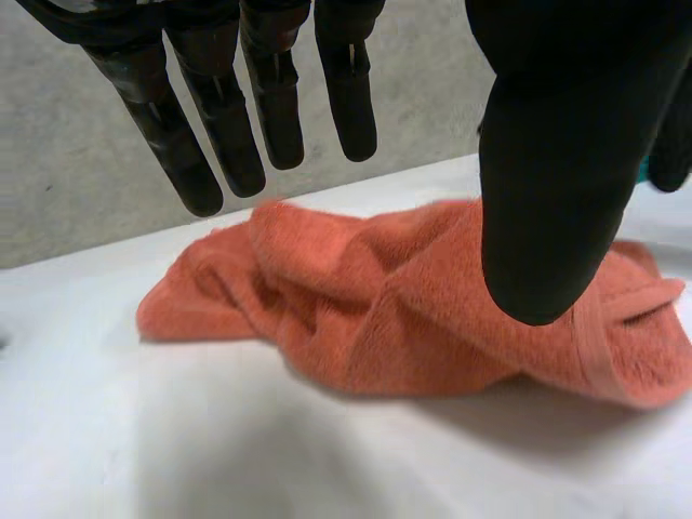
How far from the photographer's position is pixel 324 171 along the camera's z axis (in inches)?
31.33

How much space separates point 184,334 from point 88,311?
0.483 ft

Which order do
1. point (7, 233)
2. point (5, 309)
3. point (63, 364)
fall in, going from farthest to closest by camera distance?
1. point (7, 233)
2. point (5, 309)
3. point (63, 364)

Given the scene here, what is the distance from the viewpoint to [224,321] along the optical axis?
1.067 feet

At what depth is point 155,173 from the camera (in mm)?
663

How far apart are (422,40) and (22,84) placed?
0.66 meters

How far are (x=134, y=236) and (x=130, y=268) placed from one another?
7.12 inches

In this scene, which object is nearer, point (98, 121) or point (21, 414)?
point (21, 414)

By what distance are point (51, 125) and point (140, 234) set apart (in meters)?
0.19

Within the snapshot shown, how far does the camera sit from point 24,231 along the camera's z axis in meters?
0.60

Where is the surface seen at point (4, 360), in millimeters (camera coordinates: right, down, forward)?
(-274, 78, 336)

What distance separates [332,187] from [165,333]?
0.54m

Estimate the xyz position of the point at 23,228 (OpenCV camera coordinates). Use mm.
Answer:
(-465, -50, 603)

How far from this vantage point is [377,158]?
33.08 inches

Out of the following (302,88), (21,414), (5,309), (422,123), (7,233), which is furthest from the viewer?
(422,123)

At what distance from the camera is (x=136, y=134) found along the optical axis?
2.091 ft

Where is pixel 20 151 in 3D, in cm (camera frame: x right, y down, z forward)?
(-44.9, -15.3, 57.8)

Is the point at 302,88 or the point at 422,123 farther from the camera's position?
the point at 422,123

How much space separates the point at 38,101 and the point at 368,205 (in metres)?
0.47

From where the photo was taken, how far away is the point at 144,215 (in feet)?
2.21

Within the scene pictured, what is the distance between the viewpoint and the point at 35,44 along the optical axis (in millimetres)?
555

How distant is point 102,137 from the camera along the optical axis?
61.8cm

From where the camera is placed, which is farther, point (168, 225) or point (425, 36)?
point (425, 36)
